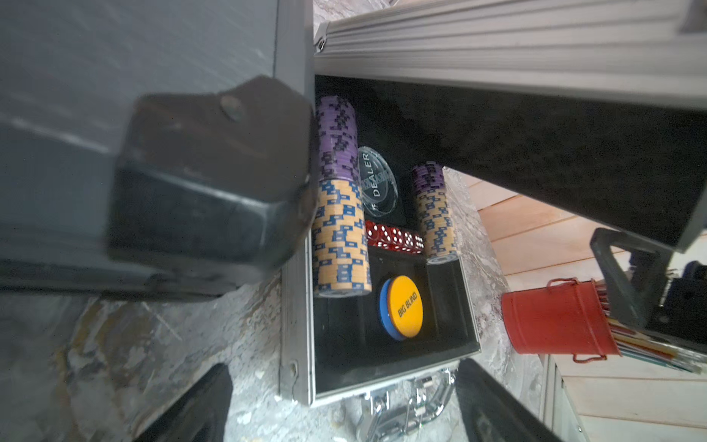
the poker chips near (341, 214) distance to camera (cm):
14.6
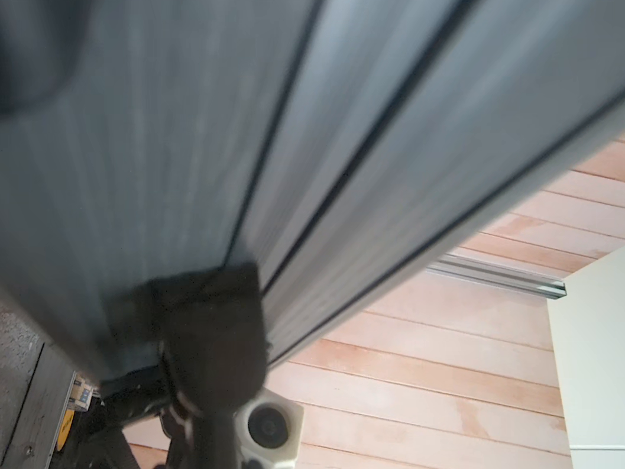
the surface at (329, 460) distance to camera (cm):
73.3
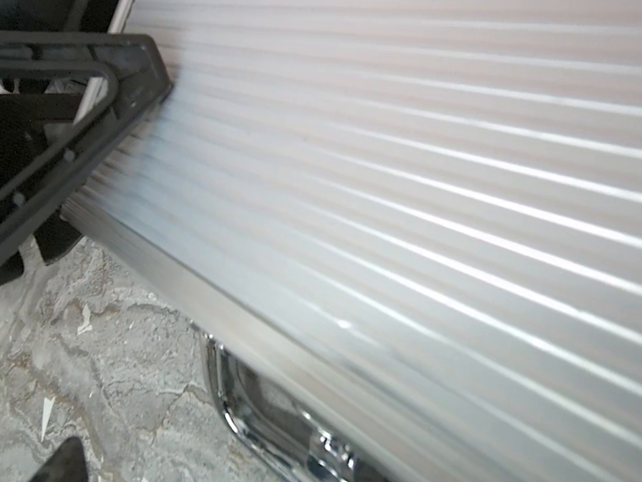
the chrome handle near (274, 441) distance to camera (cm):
15.1
